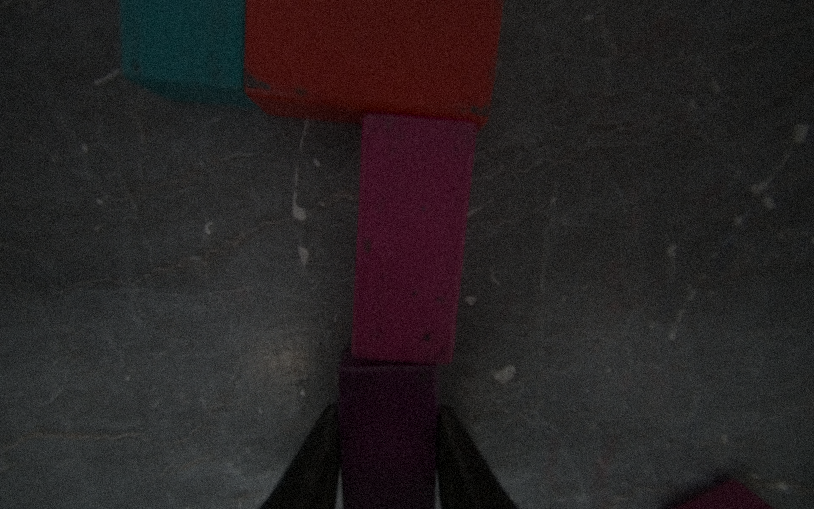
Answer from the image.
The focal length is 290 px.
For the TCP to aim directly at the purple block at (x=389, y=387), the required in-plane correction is 0.1 inches to the left and 0.8 inches up.
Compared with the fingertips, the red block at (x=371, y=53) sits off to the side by 0.2 inches to the left.
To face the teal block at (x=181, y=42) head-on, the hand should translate 1.9 inches to the left and 3.9 inches up.
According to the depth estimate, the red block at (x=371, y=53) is 2.6 inches from the camera.
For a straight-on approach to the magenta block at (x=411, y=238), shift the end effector 0.2 inches to the right and 2.3 inches up.
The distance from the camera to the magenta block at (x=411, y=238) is 2.9 inches.
